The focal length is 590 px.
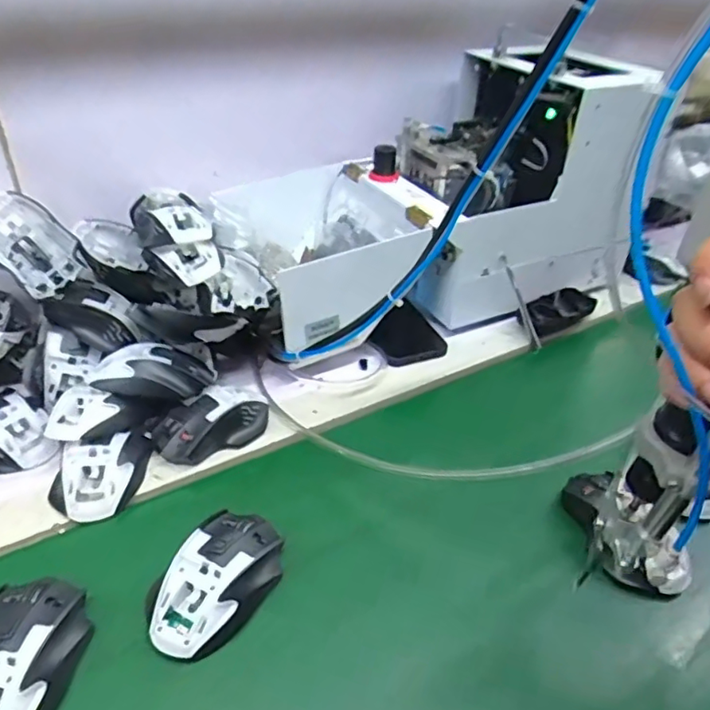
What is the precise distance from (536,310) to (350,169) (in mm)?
294

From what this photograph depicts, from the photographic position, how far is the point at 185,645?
1.328 ft

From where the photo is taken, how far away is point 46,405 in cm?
57.2

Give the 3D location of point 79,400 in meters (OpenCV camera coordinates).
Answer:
(-0.248, 0.041, 0.530)

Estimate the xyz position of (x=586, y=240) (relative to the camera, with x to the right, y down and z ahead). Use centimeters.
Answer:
(30.4, -15.0, 77.3)

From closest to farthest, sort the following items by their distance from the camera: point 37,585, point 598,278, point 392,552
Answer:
1. point 37,585
2. point 392,552
3. point 598,278

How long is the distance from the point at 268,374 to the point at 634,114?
1.696 ft

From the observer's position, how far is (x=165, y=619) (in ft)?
1.361

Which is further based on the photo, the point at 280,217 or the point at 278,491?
the point at 280,217

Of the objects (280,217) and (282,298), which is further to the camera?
(280,217)

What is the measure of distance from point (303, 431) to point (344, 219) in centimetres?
25.5

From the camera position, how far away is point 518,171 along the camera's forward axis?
2.391 feet

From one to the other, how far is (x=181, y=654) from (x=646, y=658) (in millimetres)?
342

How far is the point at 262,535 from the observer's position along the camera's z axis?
0.468m

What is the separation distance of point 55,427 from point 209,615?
0.224 meters

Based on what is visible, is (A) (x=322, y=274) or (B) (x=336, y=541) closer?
(B) (x=336, y=541)

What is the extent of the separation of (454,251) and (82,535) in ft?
1.514

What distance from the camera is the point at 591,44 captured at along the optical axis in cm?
82.9

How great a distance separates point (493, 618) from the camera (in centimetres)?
46.5

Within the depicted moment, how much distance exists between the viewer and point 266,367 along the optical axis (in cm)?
65.7

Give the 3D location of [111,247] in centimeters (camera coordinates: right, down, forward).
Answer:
(-25.2, -11.0, 60.7)

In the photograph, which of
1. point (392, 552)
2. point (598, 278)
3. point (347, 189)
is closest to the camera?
point (392, 552)

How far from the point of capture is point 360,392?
63.3 centimetres
